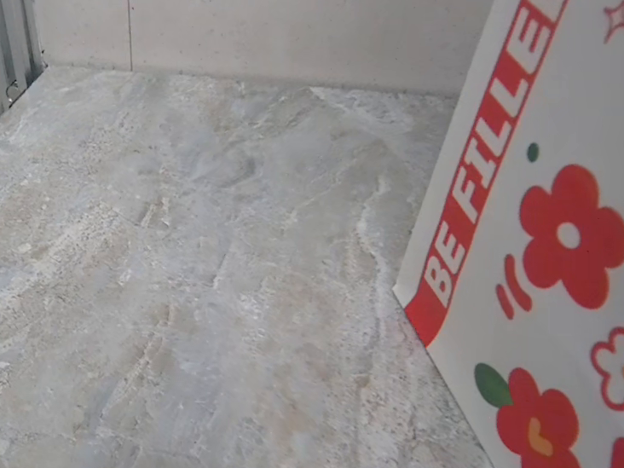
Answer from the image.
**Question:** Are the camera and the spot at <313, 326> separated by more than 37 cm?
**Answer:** no

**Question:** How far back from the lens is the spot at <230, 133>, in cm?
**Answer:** 36.0 cm

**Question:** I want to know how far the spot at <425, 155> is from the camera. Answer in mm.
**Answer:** 360 mm

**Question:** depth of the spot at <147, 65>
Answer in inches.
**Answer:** 17.9 in

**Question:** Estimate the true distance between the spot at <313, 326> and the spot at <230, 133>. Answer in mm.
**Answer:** 149 mm

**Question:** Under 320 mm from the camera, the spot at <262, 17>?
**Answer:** no

